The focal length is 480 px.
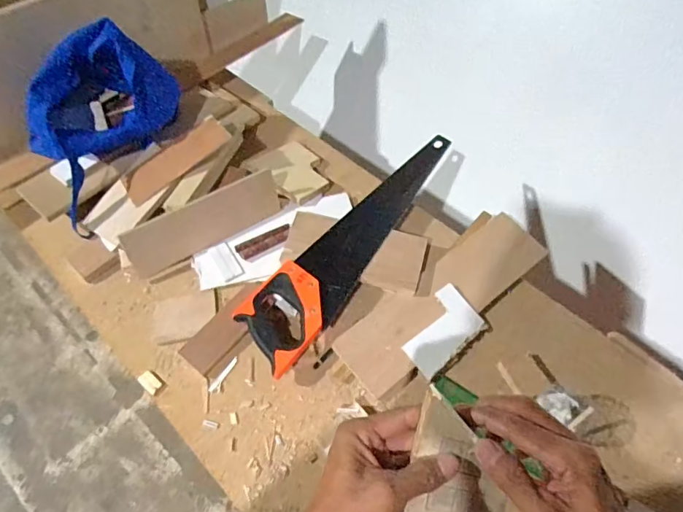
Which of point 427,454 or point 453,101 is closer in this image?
point 427,454

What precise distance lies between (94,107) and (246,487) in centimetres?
65.1

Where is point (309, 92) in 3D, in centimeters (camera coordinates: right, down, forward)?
(-9.2, -47.3, 138.3)

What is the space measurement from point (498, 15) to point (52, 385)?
1624mm

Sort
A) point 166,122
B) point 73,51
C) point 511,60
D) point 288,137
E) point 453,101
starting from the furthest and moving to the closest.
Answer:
point 453,101, point 511,60, point 288,137, point 166,122, point 73,51

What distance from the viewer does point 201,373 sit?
2.228 ft

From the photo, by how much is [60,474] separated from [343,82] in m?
1.387

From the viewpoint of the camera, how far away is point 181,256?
77.5cm

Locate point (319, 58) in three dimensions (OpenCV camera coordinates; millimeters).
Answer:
(-60, -549, 1331)

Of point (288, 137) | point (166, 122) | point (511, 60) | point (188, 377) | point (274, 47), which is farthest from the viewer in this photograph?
point (274, 47)

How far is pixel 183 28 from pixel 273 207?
459 millimetres

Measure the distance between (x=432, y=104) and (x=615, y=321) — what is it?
0.656 meters

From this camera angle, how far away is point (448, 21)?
1.093m

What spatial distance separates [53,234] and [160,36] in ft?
1.477

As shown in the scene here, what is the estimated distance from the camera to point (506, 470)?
330mm

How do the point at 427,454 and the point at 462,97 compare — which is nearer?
the point at 427,454

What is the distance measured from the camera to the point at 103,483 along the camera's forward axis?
4.486ft

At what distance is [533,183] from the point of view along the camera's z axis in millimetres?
1096

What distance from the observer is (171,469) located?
139.9cm

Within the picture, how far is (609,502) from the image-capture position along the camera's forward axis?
0.303 metres

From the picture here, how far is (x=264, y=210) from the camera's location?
0.820 m

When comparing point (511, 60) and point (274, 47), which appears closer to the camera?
point (511, 60)

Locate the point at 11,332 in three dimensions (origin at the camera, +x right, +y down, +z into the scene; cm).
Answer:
(-111.8, 26.1, 162.0)
